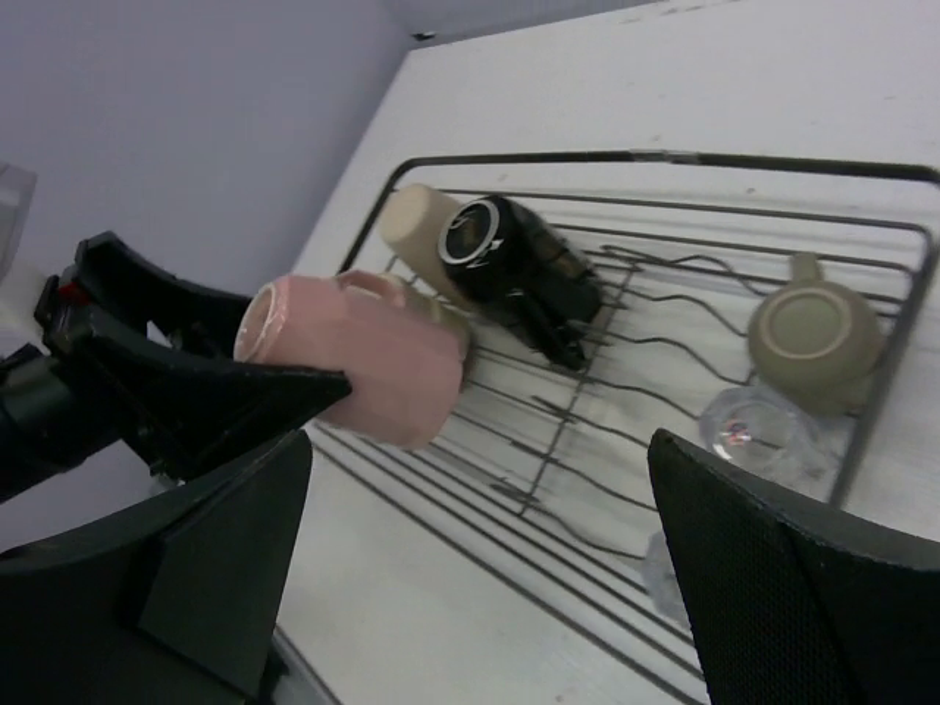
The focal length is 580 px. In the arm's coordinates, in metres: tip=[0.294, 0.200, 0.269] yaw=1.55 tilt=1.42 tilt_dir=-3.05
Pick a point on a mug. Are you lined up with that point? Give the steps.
Mug: pixel (325, 323)
Going straight down, the gripper lands at: (737, 564)
Offset right in the image ≈ -0.118 m
Offset up in the image ≈ 0.096 m
Image right, in the arm's axes = (cos(yaw), sin(yaw)) = (cos(1.55), sin(1.55)) = (0.021, 1.000)
Image up, in the arm's axes = (-sin(yaw), cos(yaw)) = (-1.000, 0.021)
Move = offset right · image right + offset up · image up = -0.118 · (0.021, 1.000) + 0.096 · (-1.000, 0.021) = (-0.098, -0.116) m
Target = tip + move = (0.294, 0.200) + (-0.098, -0.116) = (0.196, 0.084) m
Distance to move = √((-0.098)² + (-0.116)²) = 0.152 m
Lined up (within 0.02 m)? 0.152 ≥ 0.02, so no
